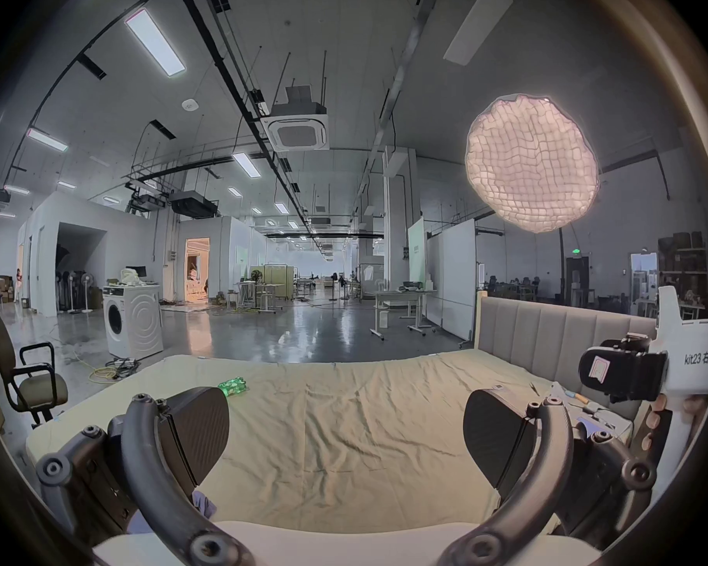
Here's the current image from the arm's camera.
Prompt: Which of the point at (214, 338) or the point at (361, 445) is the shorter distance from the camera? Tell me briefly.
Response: I'd say the point at (361, 445).

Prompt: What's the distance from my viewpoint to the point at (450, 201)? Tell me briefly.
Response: Approximately 7.4 metres.

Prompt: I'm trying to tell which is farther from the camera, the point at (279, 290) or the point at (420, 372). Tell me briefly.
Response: The point at (279, 290) is further.

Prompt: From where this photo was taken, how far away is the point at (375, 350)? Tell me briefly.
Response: It's roughly 2.9 metres from the lens.

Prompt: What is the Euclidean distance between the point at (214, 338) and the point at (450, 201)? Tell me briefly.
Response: It comes to 8.3 metres.

